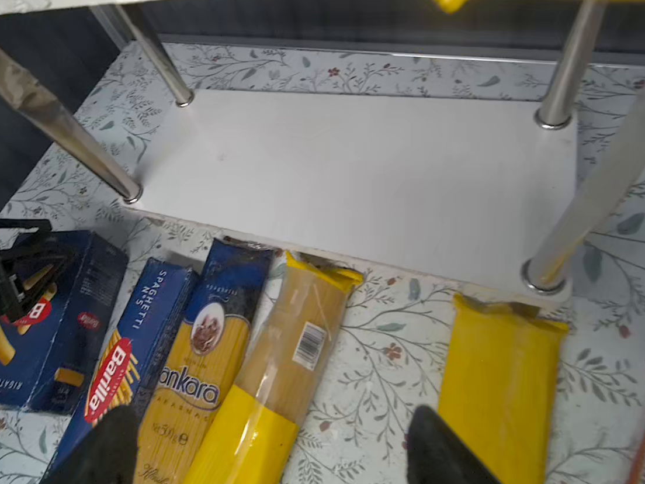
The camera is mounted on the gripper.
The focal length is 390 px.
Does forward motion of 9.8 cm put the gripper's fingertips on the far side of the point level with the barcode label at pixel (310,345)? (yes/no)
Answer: No
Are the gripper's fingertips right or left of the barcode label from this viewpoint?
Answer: left
